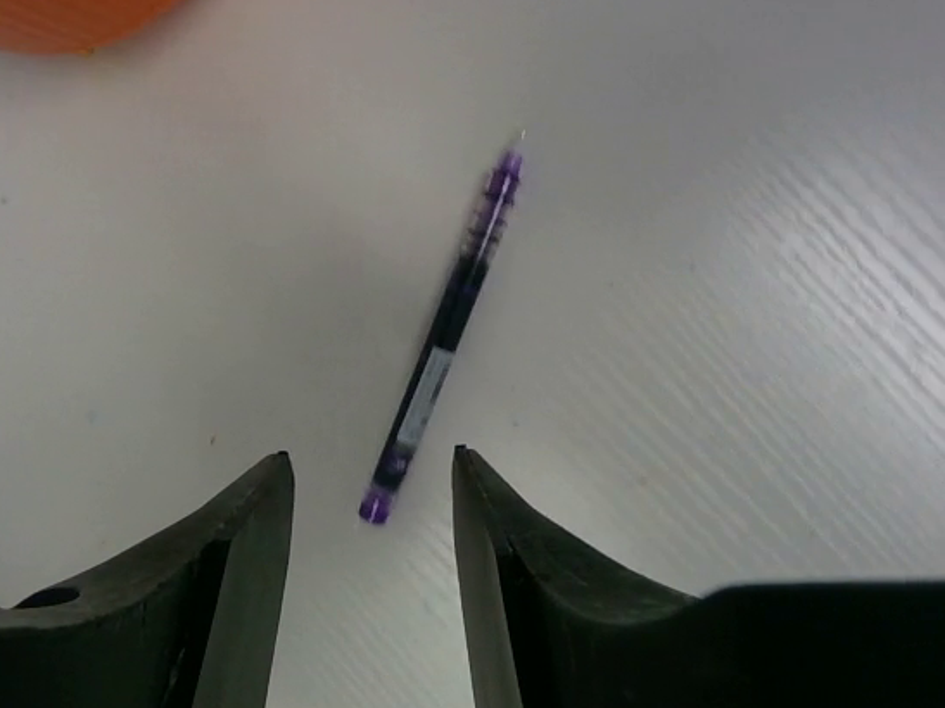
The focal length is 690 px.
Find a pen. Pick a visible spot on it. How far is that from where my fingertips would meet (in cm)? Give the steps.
Where the fingertips would meet: at (371, 464), depth ≈ 14.9 cm
Pen: at (486, 228), depth ≈ 19.2 cm
Forward = object depth − fingertip depth = 19.2 − 14.9 = 4.3 cm
Right of the fingertips ≈ 3.1 cm
Down from the fingertips ≈ -6.1 cm
Total distance = √(forward² + right² + down²) = √(4.3² + 3.1² + (-6.1)²) = 8.1 cm
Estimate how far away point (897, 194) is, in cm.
16.6
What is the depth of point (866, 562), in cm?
17.8
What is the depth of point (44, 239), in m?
0.23
